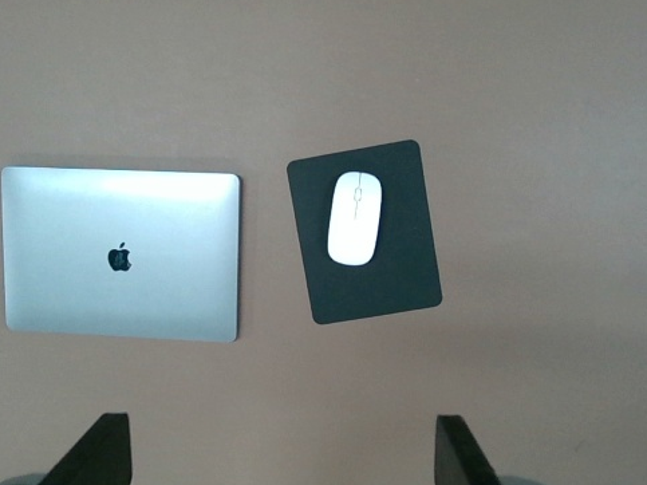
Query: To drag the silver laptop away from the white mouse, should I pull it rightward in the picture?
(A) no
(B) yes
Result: (A) no
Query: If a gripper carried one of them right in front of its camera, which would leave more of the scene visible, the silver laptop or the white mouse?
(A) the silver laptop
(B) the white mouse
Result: (B) the white mouse
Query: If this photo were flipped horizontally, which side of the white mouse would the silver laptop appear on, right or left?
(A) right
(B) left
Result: (A) right
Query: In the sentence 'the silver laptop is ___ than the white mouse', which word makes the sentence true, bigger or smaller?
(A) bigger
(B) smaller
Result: (A) bigger
